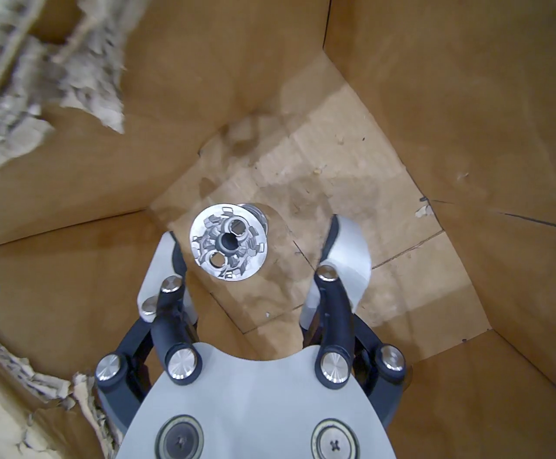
<question>Not the pixel distance, the real one: how far is the box floor at [347, 174] from the spot at pixel [182, 306] in m?</question>
<answer>0.158 meters.</answer>
<question>From where this photo was taken, how far away is the box floor at [347, 174] in m?</question>
<answer>0.176 meters.</answer>
<question>Depth reading at the spot at pixel [182, 306] in m?</question>
<answer>0.080 meters.</answer>
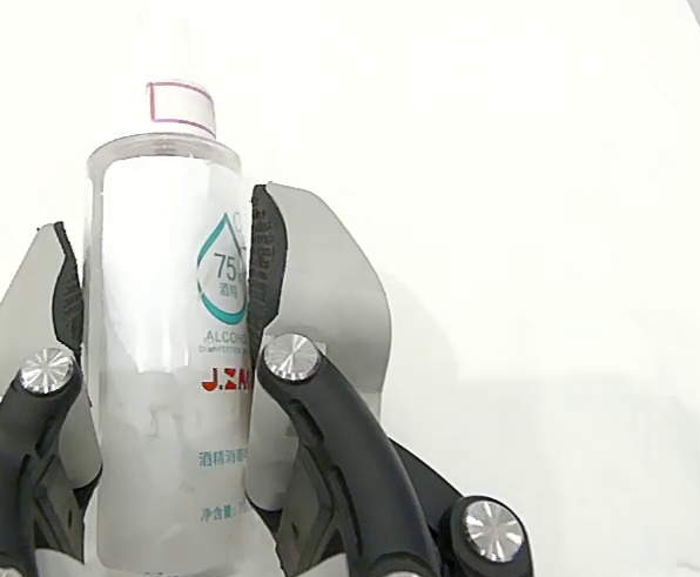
<question>Not the pixel distance, the real one: how far is the bottle at [160, 351] from the spot at pixel [633, 381] in m?</question>
<answer>0.108 meters.</answer>
<question>From where this photo was taken, how far away is the bottle at [160, 351] in m?</question>
<answer>0.097 meters.</answer>
<question>Depth reading at the spot at pixel [170, 309] in m?</question>
<answer>0.097 meters.</answer>
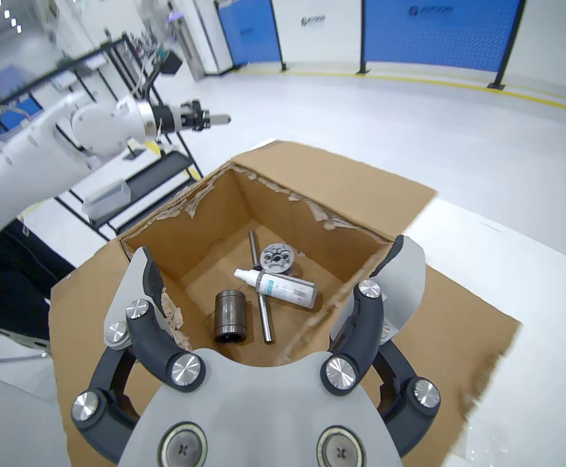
<question>Not the pixel distance, the real one: how far is the open cardboard box at [354, 190] from the round metal disc at [276, 257] in m?</question>
<answer>0.171 meters.</answer>
<question>From where this photo was taken, how far away is the spot at pixel [195, 420] in m?</question>
<answer>0.050 meters.</answer>
<question>Depth reading at the spot at pixel [60, 308] in m?</question>
<answer>0.255 meters.</answer>
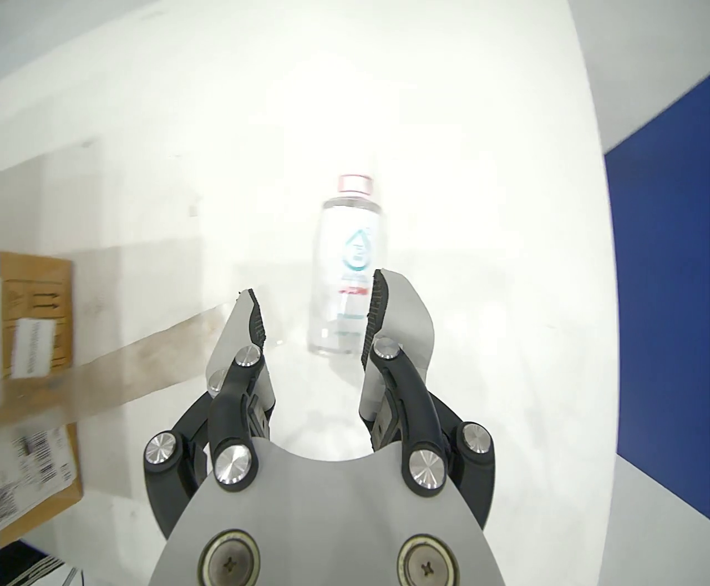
<question>Not the pixel distance, the real one: how far is the spot at pixel [334, 221] from the spot at pixel [195, 249] in m?</question>
<answer>0.133 meters.</answer>
<question>From where this photo was taken, how far away is the spot at pixel [556, 443] in m?</question>
<answer>0.158 meters.</answer>
<question>Depth reading at the spot at pixel [499, 269] in m?</question>
<answer>0.172 meters.</answer>
